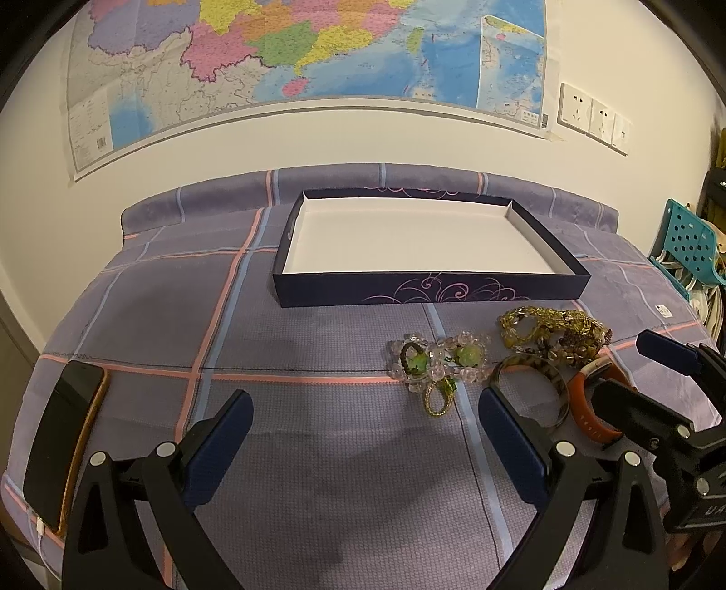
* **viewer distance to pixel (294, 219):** 28.1 cm
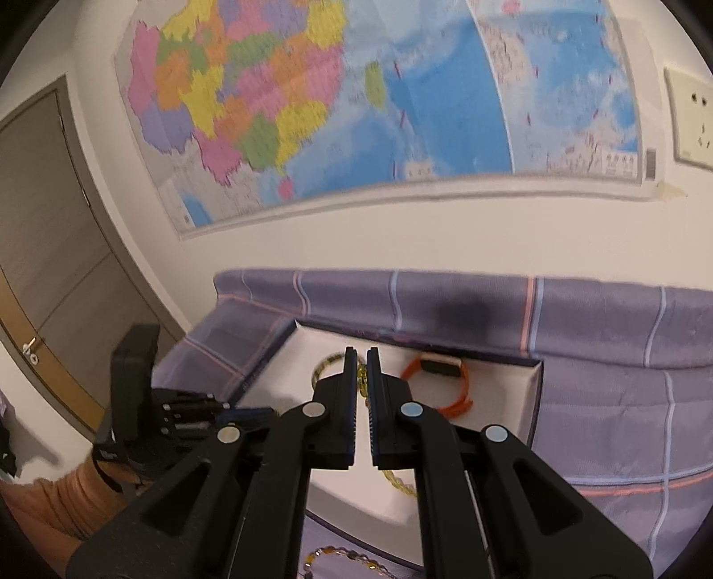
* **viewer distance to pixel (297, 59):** 20.9 cm
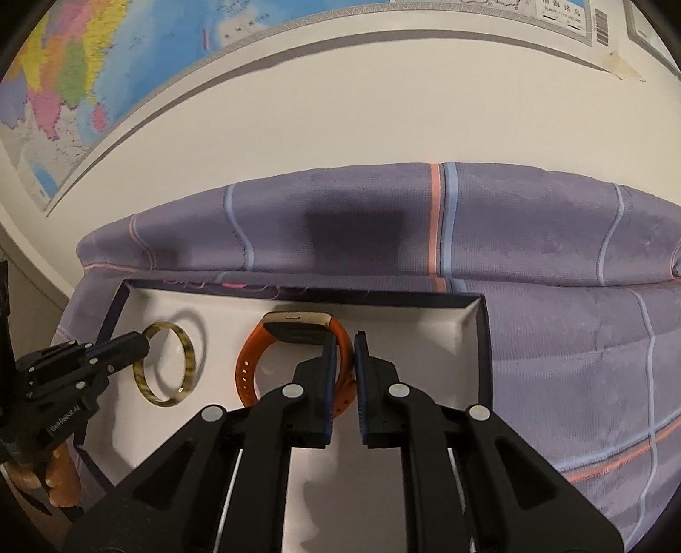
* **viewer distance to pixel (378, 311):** 13.8 cm
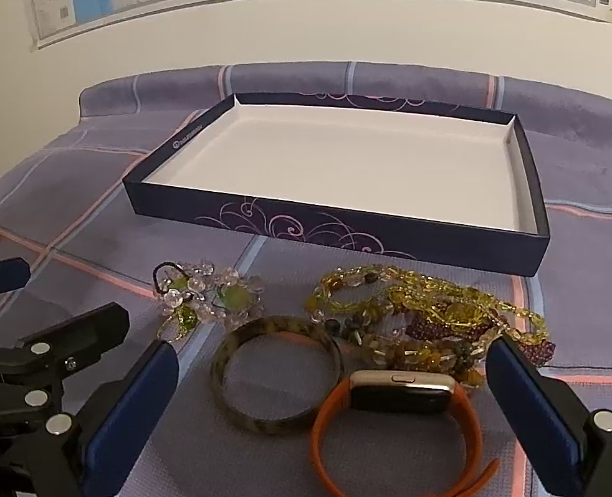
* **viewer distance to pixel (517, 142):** 28.5 cm
